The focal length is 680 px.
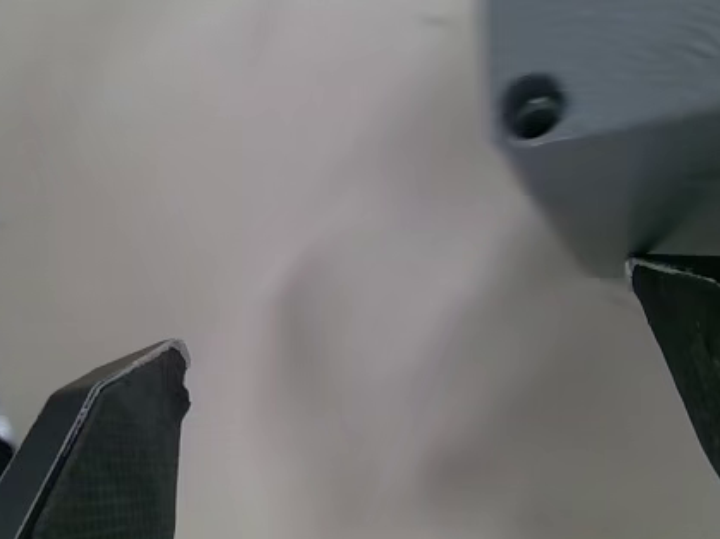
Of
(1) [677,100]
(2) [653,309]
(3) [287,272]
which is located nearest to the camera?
(1) [677,100]

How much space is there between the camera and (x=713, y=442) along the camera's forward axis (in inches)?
3.34

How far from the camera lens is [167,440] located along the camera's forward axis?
95 millimetres

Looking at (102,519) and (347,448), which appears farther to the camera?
(347,448)

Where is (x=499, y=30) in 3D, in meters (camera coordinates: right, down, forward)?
(0.016, -0.027, 0.076)

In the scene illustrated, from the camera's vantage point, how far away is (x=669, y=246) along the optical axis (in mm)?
99

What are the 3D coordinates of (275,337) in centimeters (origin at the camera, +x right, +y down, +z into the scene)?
(-1.7, 1.4, 14.1)

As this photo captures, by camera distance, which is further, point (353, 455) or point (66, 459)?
point (353, 455)

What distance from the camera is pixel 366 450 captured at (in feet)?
0.408

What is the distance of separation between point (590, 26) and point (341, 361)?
8.0 cm

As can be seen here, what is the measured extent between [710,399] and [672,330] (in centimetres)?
1.1

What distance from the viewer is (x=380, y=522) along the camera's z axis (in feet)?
0.390

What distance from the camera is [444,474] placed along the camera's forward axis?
0.115 m

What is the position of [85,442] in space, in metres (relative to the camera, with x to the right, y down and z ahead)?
(-0.030, 0.019, 0.072)

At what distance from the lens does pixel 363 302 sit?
133 mm

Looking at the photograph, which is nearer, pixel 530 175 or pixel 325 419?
pixel 530 175

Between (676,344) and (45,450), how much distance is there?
0.079 metres

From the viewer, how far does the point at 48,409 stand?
0.253 feet

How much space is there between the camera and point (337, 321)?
0.443 ft

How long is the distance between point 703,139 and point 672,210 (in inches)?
0.81

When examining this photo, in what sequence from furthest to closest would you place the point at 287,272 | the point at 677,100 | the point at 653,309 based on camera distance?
1. the point at 287,272
2. the point at 653,309
3. the point at 677,100

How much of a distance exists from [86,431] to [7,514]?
0.039 feet
